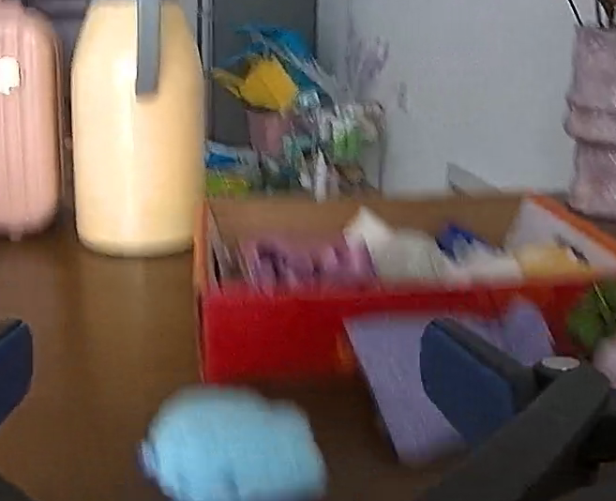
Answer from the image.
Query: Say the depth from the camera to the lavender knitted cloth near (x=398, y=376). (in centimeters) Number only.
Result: 40.6
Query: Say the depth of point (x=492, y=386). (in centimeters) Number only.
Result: 11.5
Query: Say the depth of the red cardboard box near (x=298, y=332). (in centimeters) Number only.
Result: 45.1
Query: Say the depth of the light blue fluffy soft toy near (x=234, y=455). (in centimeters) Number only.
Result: 33.4
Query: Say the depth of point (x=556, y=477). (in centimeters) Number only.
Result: 7.7
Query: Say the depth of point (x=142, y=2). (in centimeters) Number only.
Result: 58.6
